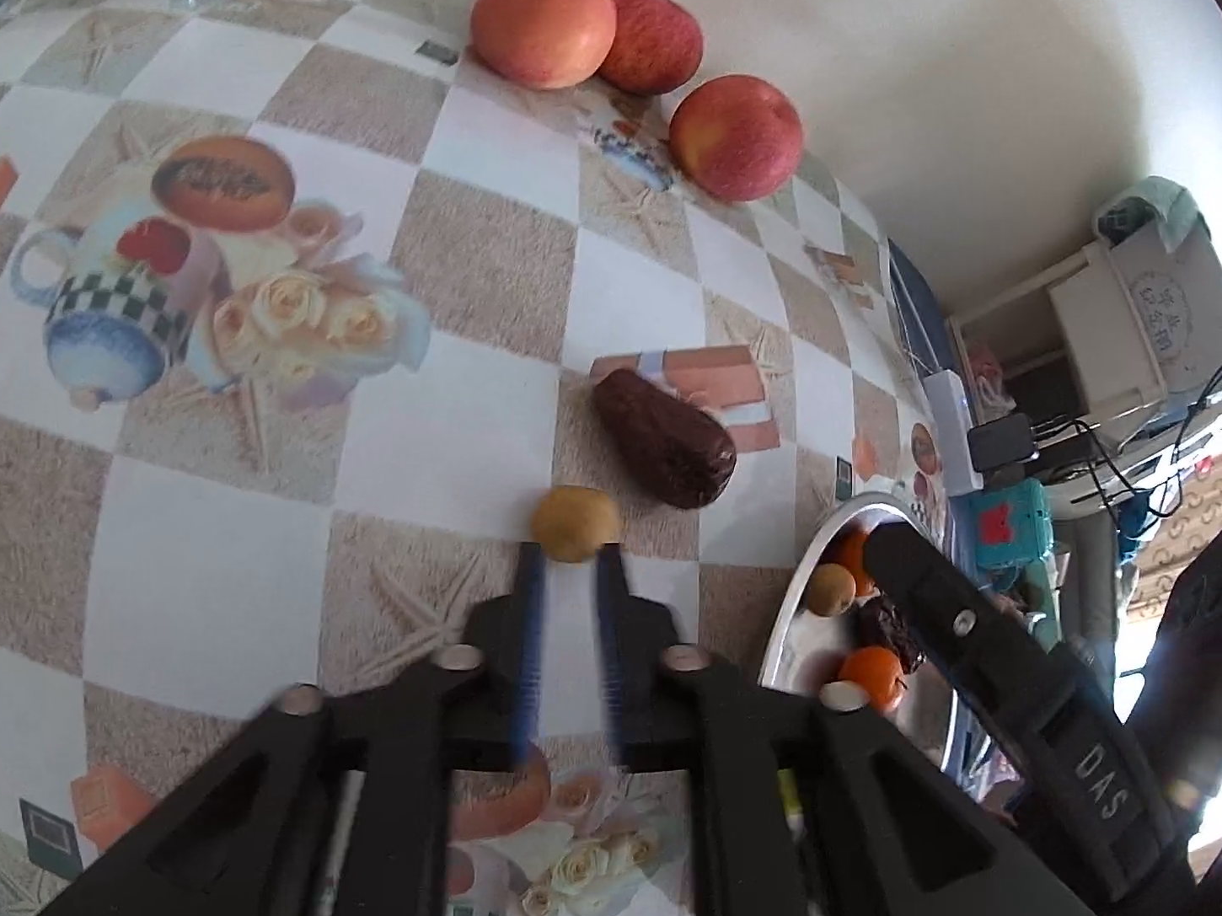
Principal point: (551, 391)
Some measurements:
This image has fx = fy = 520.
If the camera's axes are x right, y down, z forward, what are the coordinates of the dark wrinkled date relative to the camera, in centimetres?

(3.3, 0.9, 16.2)

